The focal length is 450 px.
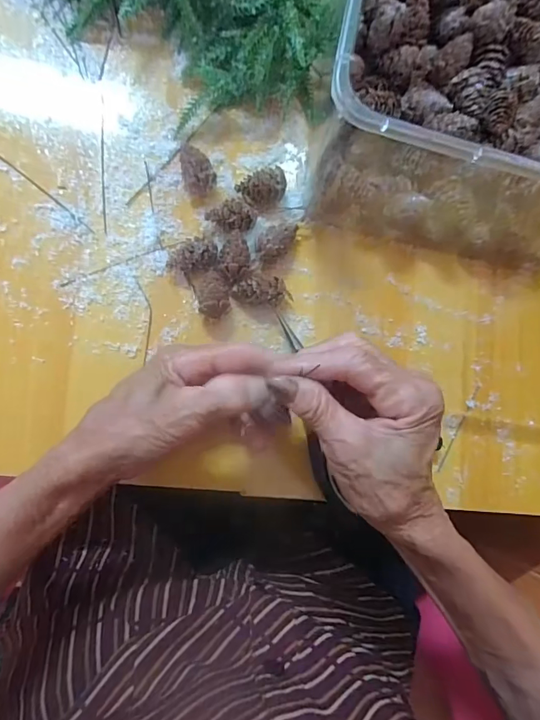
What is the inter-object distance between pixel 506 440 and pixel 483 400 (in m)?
0.037

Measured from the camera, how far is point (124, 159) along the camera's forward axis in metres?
0.328

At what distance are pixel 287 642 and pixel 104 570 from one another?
161 mm

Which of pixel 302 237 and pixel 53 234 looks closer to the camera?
pixel 53 234

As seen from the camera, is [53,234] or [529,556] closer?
[53,234]

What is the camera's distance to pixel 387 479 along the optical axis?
22.7 centimetres

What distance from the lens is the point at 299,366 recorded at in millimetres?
234

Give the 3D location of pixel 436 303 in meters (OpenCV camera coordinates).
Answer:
(0.130, -0.043, 0.359)

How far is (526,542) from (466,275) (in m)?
0.294

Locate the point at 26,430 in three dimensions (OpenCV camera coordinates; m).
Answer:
(-0.165, 0.048, 0.293)

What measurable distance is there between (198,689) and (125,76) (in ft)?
1.371

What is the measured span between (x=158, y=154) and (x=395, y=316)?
213mm

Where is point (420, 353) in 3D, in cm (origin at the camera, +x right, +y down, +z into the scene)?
(11.6, -0.4, 35.1)

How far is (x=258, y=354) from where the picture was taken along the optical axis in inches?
10.26

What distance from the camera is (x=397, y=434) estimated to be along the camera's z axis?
0.231 metres

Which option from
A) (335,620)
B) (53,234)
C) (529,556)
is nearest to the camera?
(53,234)

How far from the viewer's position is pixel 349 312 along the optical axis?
0.344 metres

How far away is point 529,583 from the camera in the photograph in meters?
0.423

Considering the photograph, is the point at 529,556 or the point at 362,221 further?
the point at 529,556

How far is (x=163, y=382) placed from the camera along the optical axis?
0.251 meters

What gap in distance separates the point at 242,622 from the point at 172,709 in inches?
3.37

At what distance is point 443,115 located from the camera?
32.8 centimetres

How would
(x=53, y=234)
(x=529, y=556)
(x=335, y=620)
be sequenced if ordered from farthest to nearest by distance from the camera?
1. (x=529, y=556)
2. (x=335, y=620)
3. (x=53, y=234)
